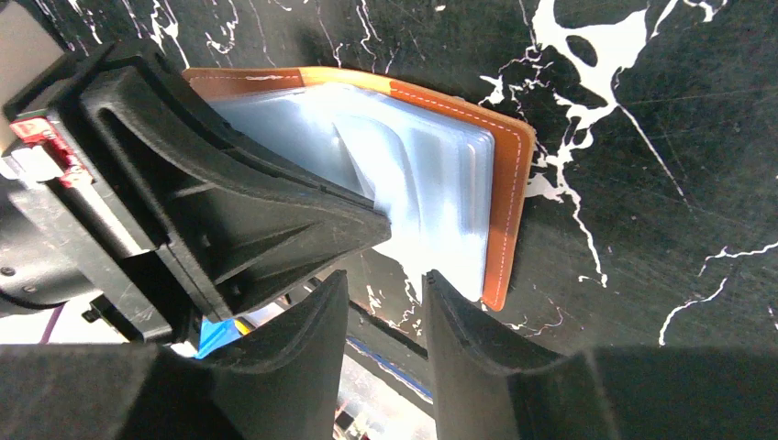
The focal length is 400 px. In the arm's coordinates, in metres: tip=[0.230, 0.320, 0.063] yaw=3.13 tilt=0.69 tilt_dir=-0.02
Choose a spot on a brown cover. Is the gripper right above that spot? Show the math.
Brown cover: at (217, 82)
Going straight down, the gripper lands at: (437, 219)
Gap right in the image ≈ -0.102 m
Gap up in the image ≈ 0.036 m
Image right, in the arm's axes = (cos(yaw), sin(yaw)) = (cos(3.13), sin(3.13)) = (-1.000, 0.012)
Image up, in the arm's axes = (-sin(yaw), cos(yaw)) = (-0.012, -1.000)
Move = gap right × image right + gap up × image up = -0.102 × (-1.000, 0.012) + 0.036 × (-0.012, -1.000) = (0.102, -0.037) m
Target = tip + move = (0.230, 0.320) + (0.102, -0.037) = (0.332, 0.283) m
Distance to move = √(0.102² + (-0.037)²) = 0.109 m
Lined up (within 0.02 m)? 0.109 ≥ 0.02, so no
